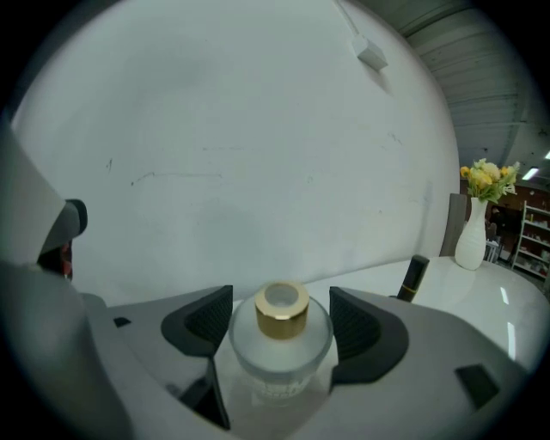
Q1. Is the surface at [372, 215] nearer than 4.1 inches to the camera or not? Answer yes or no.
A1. No

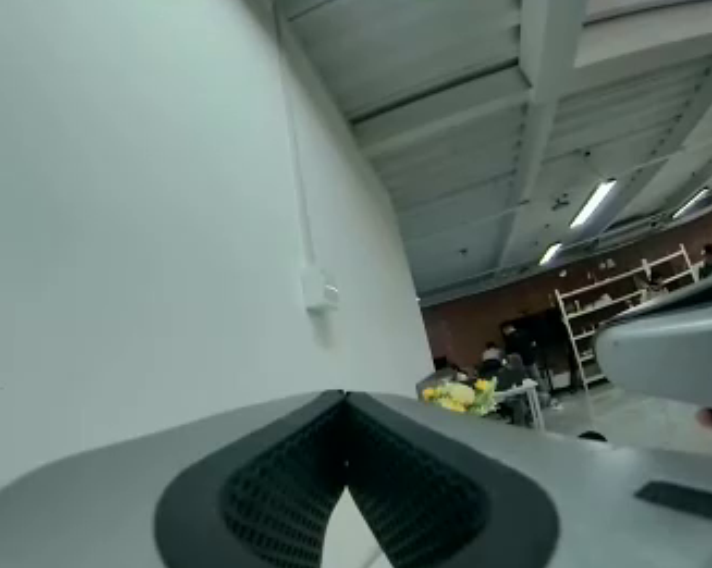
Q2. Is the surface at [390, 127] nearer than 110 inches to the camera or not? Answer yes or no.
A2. Yes

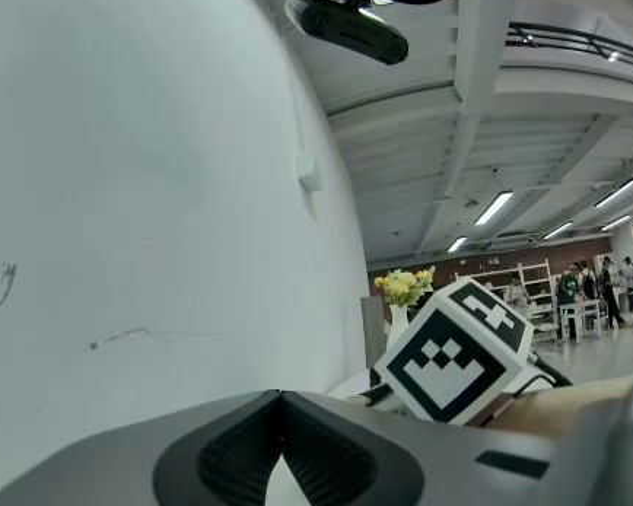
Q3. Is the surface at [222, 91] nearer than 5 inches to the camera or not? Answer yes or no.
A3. No

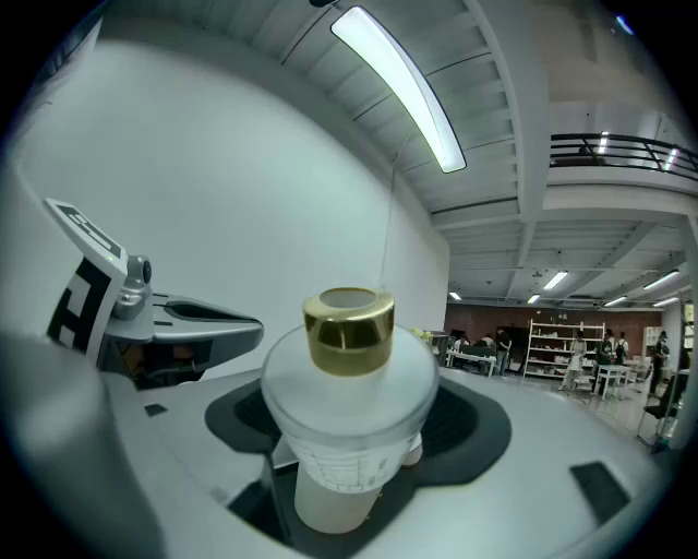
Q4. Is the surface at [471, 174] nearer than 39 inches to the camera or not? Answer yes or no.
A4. No

